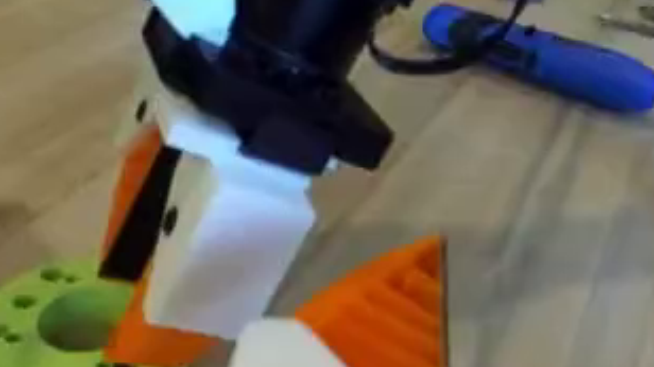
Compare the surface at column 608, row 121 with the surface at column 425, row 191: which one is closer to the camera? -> The surface at column 425, row 191.
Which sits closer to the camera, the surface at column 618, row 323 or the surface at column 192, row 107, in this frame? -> The surface at column 192, row 107.
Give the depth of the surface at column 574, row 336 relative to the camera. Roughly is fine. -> 40 centimetres.
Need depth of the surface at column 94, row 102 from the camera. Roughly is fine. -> 54 centimetres.
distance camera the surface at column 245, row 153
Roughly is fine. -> 24 centimetres.
